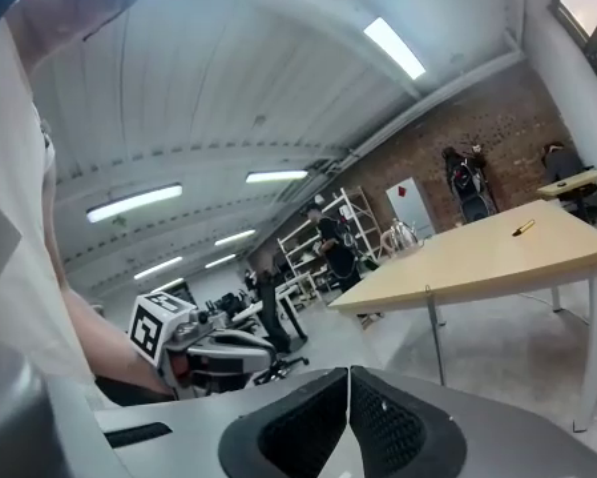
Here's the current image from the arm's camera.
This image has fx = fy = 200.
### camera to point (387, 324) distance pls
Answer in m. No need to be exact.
Approximately 1.76 m.

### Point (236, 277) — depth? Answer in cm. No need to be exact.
Approximately 544 cm.

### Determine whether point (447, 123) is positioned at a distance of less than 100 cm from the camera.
No.

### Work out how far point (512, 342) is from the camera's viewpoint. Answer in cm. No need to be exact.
Approximately 63 cm.

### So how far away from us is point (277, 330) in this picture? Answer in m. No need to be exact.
Approximately 1.68 m.

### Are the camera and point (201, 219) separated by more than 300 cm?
Yes.

